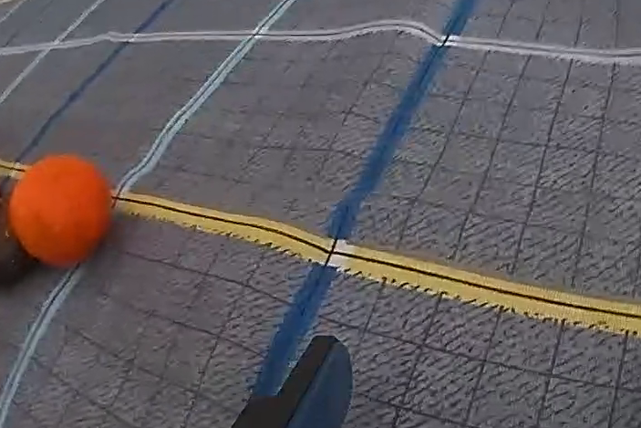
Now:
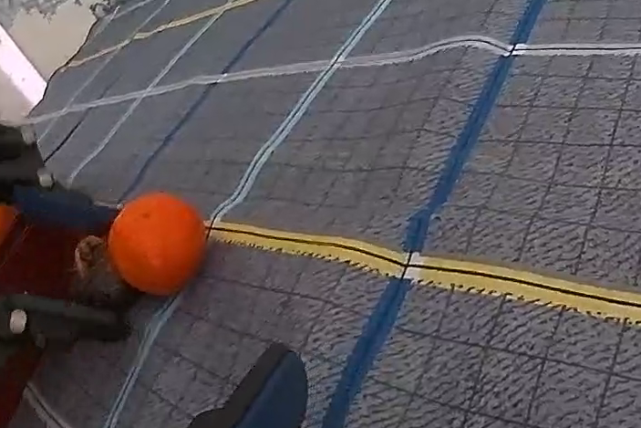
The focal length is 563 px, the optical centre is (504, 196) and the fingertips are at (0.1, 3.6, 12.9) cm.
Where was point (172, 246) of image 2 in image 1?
[79, 214]
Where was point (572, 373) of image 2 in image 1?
[512, 376]
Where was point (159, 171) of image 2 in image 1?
[61, 130]
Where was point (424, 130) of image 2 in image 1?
[352, 113]
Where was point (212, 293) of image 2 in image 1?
[118, 268]
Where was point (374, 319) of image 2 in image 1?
[296, 307]
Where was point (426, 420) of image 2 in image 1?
[354, 415]
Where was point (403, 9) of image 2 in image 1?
out of view
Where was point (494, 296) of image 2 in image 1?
[430, 294]
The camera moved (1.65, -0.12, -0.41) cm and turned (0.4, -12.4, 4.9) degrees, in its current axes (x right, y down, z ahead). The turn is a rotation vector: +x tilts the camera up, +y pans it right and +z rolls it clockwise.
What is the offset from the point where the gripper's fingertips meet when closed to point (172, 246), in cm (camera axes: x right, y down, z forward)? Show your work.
In image 1: (79, 214)
Lens distortion: too large to triangulate
Estimated depth ≈ 18.3 cm
Right of the camera ≈ -12.4 cm
Down from the camera ≈ 1.9 cm
Offset = (right, down, depth) − fingertips = (-12.4, 1.9, 18.3) − (0.1, 3.6, 12.9) = (-12.5, -1.7, 5.4) cm
Between the fingers? no
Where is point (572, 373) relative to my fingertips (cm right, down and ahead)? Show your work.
In image 1: (512, 376)
Lens distortion: small
With the camera's turn undone = (512, 376) rotated by (-0.4, 12.4, -4.9) degrees = (653, 379)
Parallax in x = 653 − 572 = 81 px
Pixels from centre = 653 − 504 = 149 px
Depth = (focal length × move right − pixels from centre × move ahead) ÷ parallax = (563 × 1.65 − 149 × (-0.41)) ÷ 81 = (928.95 − (-61.09)) ÷ 81 = 990.04 ÷ 81 = 12.2 cm
Right of the camera ≈ 1.5 cm
Down from the camera ≈ 4.0 cm
Offset = (right, down, depth) − fingertips = (1.5, 4.0, 12.2) − (0.1, 3.6, 12.9) = (1.4, 0.4, -0.7) cm
Between the fingers? yes
